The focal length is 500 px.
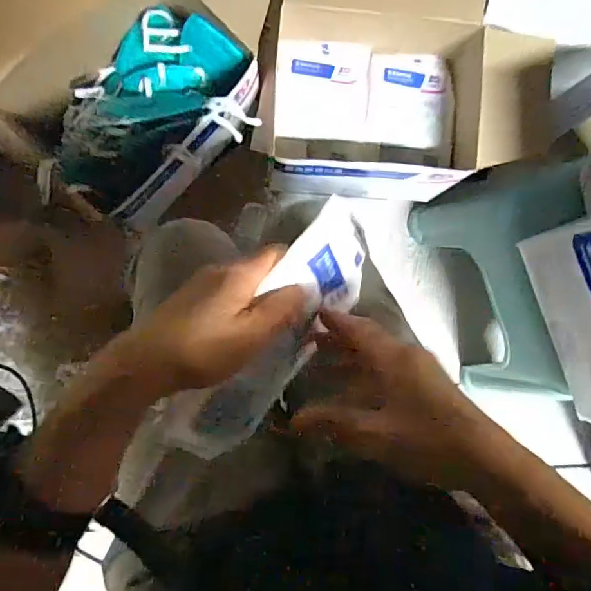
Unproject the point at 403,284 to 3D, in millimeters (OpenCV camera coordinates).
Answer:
(210, -22, 972)

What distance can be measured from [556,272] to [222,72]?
0.485 m

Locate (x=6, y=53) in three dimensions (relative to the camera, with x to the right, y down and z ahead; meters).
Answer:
(-0.305, -0.255, 0.529)

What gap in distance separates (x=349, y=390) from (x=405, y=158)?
43.2cm

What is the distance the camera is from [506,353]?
32.39 inches

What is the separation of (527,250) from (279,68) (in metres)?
0.413

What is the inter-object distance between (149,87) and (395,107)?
33.9cm

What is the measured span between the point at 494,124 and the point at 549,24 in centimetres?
14.5

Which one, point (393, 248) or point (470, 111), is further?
point (393, 248)

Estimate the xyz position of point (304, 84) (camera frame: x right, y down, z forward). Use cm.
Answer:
(1.3, -29.4, 70.0)

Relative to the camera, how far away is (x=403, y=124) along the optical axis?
71.5 centimetres

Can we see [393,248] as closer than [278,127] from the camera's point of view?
No

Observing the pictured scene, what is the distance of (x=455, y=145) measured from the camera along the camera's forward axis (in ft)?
2.307

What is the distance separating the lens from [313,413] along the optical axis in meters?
0.404

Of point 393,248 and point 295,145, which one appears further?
point 393,248

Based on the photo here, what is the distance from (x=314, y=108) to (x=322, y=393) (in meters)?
0.453

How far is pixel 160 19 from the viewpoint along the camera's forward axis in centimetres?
67.3

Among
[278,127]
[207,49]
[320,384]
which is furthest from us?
[278,127]

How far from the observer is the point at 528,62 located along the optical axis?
62.9 centimetres

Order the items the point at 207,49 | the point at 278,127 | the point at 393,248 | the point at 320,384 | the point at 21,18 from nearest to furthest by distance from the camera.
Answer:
the point at 320,384, the point at 21,18, the point at 207,49, the point at 278,127, the point at 393,248

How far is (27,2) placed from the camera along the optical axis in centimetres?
50.4

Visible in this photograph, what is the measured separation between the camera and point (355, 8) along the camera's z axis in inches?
29.08

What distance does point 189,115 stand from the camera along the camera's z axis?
24.26 inches
